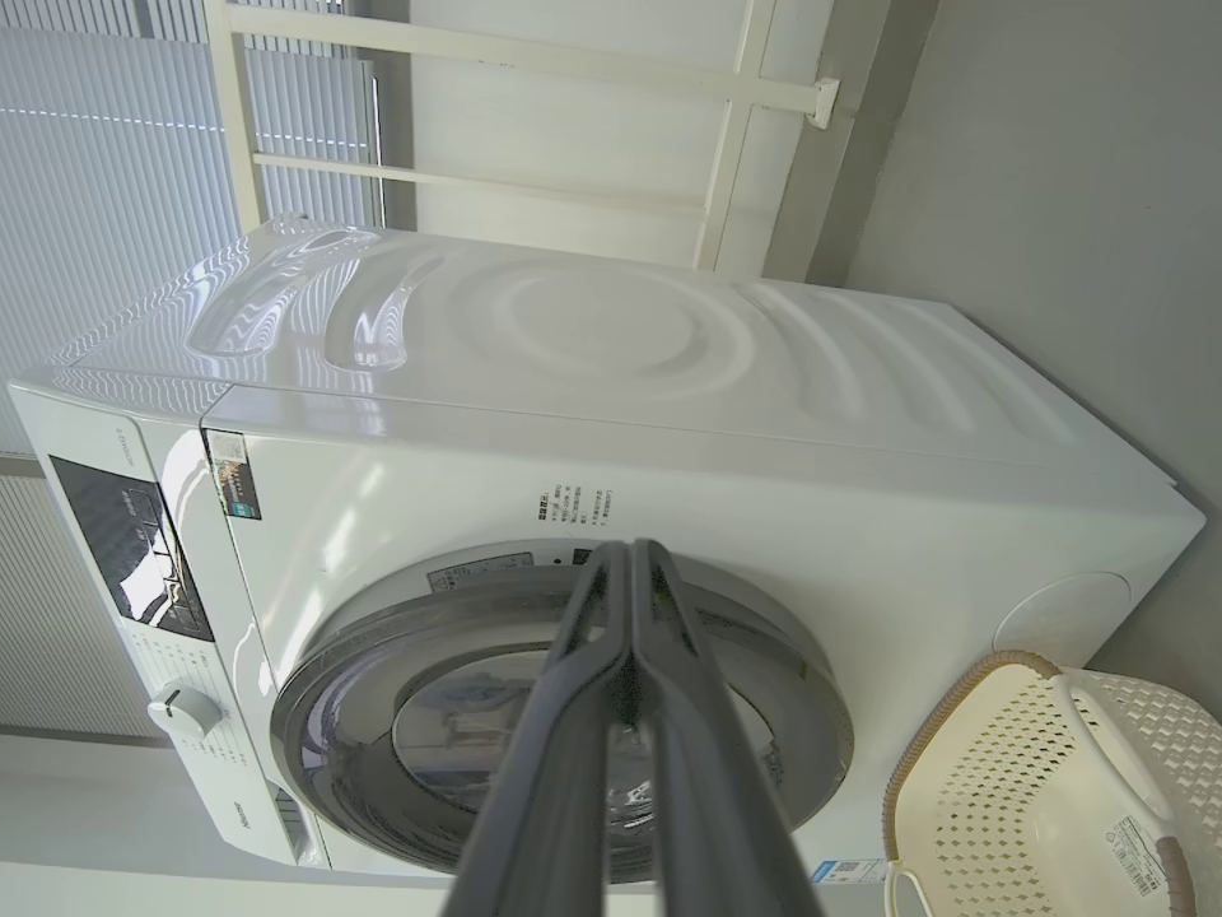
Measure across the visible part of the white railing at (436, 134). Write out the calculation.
Real size ~ 87.1 cm
Edge pixels: (225, 134), (745, 134)
Size in pixels = 745 - 225 = 520 px
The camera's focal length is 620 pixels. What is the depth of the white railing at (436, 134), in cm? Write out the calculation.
Depth = focal length * real size / size in pixels = 620 * 87.1 / 520 = 103.8 cm
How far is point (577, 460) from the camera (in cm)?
40.0
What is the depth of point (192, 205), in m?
1.229
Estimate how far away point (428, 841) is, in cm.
60.3
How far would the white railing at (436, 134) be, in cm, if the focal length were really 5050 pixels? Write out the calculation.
Depth = focal length * real size / size in pixels = 5050 * 87.1 / 520 = 845.9 cm
